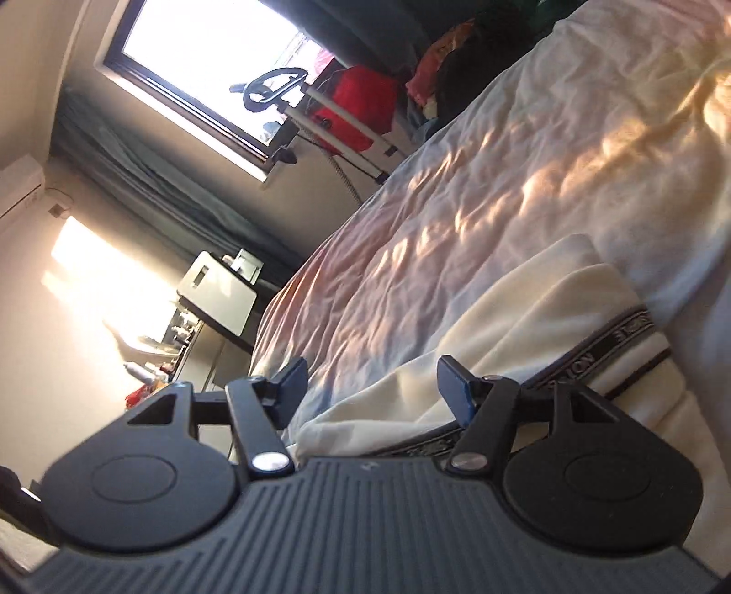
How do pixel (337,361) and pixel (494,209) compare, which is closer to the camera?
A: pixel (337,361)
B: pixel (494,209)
B: pixel (494,209)
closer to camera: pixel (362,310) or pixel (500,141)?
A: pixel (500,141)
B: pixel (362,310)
A: pixel (500,141)
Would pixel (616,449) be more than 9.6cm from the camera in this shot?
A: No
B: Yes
A: No
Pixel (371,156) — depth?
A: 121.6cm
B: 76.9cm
A: 121.6cm
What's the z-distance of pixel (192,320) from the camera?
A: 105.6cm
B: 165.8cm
B: 165.8cm
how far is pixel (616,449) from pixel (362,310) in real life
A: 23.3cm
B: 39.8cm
B: 39.8cm
